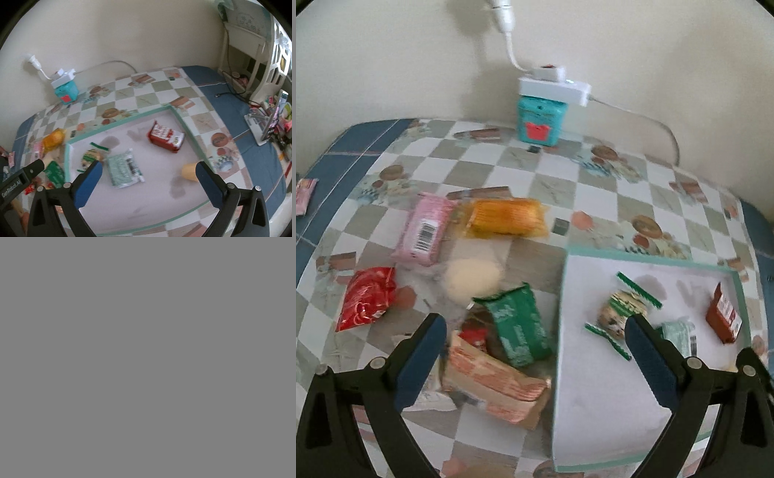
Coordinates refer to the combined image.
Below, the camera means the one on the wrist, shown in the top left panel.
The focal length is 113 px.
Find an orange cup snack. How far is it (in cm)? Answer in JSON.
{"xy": [190, 171], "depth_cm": 18.1}
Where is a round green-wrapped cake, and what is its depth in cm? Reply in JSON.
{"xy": [91, 157], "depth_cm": 21.5}
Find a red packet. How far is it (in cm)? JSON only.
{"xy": [165, 139], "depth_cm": 22.0}
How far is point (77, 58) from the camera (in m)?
0.307
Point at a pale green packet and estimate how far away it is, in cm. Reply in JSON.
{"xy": [124, 167], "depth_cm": 19.2}
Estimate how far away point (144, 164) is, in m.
0.222
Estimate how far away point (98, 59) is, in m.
0.347
